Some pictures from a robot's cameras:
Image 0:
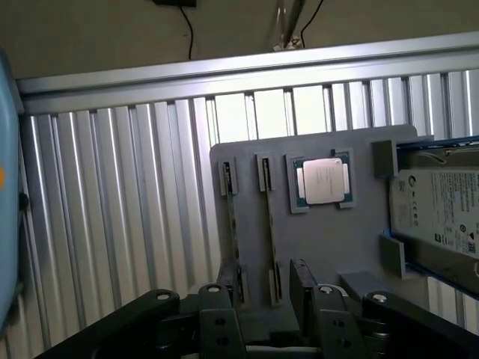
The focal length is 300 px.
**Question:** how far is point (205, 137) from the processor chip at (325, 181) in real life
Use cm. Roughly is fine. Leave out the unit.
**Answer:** 13

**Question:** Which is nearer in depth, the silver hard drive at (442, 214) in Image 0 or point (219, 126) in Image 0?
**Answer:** silver hard drive at (442, 214) in Image 0

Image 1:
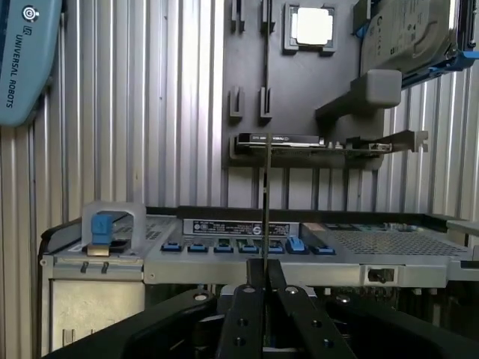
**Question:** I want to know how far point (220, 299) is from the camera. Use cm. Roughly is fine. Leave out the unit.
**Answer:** 11

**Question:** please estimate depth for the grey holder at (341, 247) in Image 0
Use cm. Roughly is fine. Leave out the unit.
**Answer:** 30

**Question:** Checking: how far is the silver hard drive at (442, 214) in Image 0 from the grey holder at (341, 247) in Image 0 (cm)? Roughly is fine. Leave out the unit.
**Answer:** 10

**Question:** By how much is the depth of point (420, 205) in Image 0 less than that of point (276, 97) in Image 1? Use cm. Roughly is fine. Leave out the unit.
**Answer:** 13

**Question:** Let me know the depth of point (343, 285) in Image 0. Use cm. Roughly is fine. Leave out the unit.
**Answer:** 29

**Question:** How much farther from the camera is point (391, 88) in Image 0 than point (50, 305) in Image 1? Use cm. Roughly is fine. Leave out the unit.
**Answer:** 9

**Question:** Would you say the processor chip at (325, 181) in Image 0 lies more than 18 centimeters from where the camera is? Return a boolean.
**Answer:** true

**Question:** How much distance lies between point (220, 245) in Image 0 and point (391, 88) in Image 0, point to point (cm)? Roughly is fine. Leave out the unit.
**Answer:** 24

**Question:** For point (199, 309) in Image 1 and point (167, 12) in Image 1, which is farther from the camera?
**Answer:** point (167, 12) in Image 1

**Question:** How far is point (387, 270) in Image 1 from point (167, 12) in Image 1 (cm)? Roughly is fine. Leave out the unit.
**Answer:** 37

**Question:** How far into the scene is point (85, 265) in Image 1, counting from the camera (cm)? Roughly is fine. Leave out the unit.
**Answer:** 21

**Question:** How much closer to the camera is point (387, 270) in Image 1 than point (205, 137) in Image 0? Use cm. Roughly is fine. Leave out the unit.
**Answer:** 8

